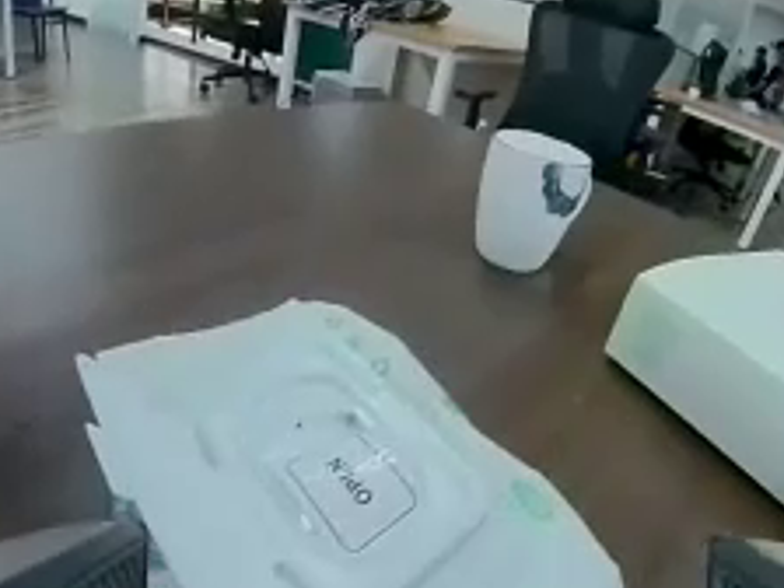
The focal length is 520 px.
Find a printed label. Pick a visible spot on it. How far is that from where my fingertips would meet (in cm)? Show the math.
Where the fingertips would meet: at (392, 532), depth: about 10.7 cm
Printed label: at (348, 481), depth: about 16.4 cm
Forward = object depth - fingertip depth = 16.4 - 10.7 = 5.7 cm
Right of the fingertips: about -1.8 cm
Down from the fingertips: about 1.1 cm
Distance = sqrt(forward^2 + right^2 + down^2) = sqrt(5.7^2 + (-1.8)^2 + 1.1^2) = 6.1 cm
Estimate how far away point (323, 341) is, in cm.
21.7
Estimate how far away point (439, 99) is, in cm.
209.4
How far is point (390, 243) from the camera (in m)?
0.408
